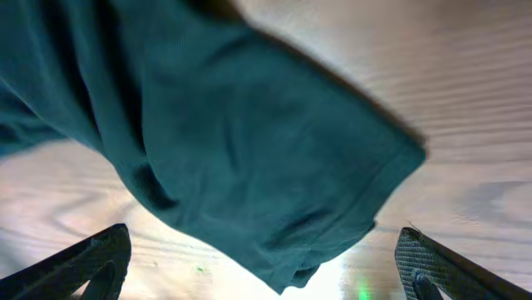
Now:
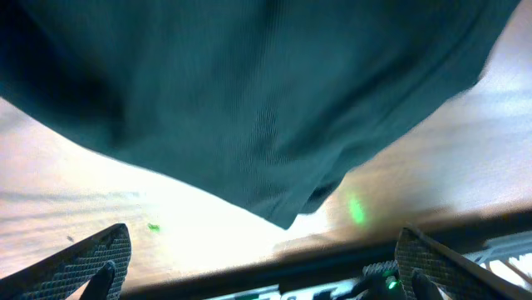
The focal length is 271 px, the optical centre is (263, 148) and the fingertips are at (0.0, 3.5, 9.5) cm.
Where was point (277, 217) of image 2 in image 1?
[272, 283]
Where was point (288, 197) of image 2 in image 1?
[278, 271]
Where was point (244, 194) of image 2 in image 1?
[250, 264]
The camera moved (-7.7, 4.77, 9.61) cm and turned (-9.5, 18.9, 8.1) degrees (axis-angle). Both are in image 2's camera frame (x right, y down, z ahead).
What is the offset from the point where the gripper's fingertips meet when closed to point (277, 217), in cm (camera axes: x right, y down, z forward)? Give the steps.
Match in image 1: (272, 283)
Lens distortion: small
Corrected for the turn = (272, 283) rotated by (9.5, -18.9, -8.1) degrees = (198, 238)
Parallax in x = 198 - 277 = -79 px
Pixels from centre = 198 - 263 = -65 px
Depth = (focal length * move right - pixels from centre * move ahead) / parallax = (271 * (-7.7) - (-65) * 9.61) / (-79) = (-2086.7 - (-624.65)) / (-79) = -1462.05 / (-79) = 18.5 cm
Right of the camera = (x - centre x) * depth / focal length = (277 - 263) * 18.5 / 271 = 1.0 cm
Down from the camera = (y - centre y) * depth / focal length = (217 - 148) * 18.5 / 271 = 4.7 cm
Offset = (right, down, depth) - fingertips = (1.0, 4.7, 18.5) - (0.0, 3.5, 9.5) = (1.0, 1.2, 9.0) cm
Would the fingertips close on that exact spot? no
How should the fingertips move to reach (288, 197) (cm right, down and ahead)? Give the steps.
Match in image 1: (278, 271)
Lens distortion: small
Corrected for the turn = (278, 271) rotated by (9.5, -18.9, -8.1) degrees = (202, 226)
Parallax in x = 202 - 288 = -86 px
Pixels from centre = 202 - 263 = -61 px
Depth = (focal length * move right - pixels from centre * move ahead) / parallax = (271 * (-7.7) - (-61) * 9.61) / (-86) = (-2086.7 - (-586.21)) / (-86) = -1500.49 / (-86) = 17.4 cm
Right of the camera = (x - centre x) * depth / focal length = (288 - 263) * 17.4 / 271 = 1.6 cm
Down from the camera = (y - centre y) * depth / focal length = (197 - 148) * 17.4 / 271 = 3.1 cm
Offset = (right, down, depth) - fingertips = (1.6, 3.1, 17.4) - (0.0, 3.5, 9.5) = (1.6, -0.4, 7.9) cm
Would the fingertips close on that exact spot? no
